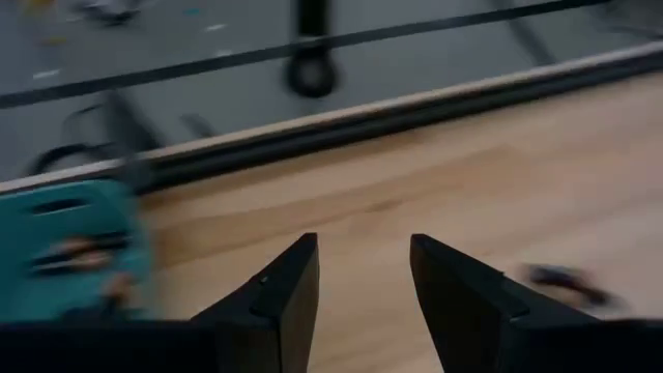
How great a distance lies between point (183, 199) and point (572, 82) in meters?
0.395

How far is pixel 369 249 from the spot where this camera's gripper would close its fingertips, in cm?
16.1

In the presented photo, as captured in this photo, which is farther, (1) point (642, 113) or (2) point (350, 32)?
(2) point (350, 32)

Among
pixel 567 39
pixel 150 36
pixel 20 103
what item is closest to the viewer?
pixel 20 103

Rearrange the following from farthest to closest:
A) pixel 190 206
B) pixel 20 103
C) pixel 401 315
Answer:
pixel 20 103, pixel 190 206, pixel 401 315

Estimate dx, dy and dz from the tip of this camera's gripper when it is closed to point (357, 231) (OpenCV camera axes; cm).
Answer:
(1.0, 1.5, 16.3)

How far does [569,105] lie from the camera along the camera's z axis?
1.141 ft

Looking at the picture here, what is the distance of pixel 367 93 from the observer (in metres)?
1.421

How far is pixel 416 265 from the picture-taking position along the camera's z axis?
0.099 meters

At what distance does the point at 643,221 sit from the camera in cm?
29.3

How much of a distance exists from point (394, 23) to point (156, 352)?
5.975 ft

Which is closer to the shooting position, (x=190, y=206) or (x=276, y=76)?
(x=190, y=206)

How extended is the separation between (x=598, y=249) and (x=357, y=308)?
210 mm

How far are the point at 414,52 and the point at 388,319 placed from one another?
5.029ft

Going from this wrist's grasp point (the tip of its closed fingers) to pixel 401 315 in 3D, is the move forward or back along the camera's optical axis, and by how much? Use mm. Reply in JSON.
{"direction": "forward", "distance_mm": 137}

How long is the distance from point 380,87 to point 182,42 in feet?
2.933

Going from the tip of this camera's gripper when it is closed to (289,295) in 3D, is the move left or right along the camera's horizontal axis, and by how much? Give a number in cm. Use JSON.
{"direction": "left", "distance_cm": 1.9}

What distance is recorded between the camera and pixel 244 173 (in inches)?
11.38

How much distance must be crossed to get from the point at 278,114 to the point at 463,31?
3.367 feet

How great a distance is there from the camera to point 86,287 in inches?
9.26

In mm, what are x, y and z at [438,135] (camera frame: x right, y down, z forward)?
(100, -52, 320)

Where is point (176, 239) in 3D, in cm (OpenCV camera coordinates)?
(-12.2, 3.9, 26.0)

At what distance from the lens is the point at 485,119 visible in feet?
1.091

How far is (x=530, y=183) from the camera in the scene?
0.993 feet

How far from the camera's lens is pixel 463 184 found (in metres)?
0.298

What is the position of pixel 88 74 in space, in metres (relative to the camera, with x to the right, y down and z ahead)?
(-1.009, -0.475, 1.366)
